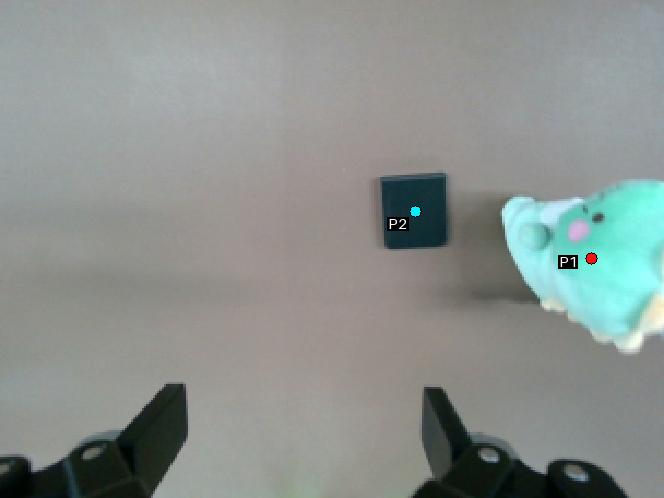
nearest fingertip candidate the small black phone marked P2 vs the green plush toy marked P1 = green plush toy
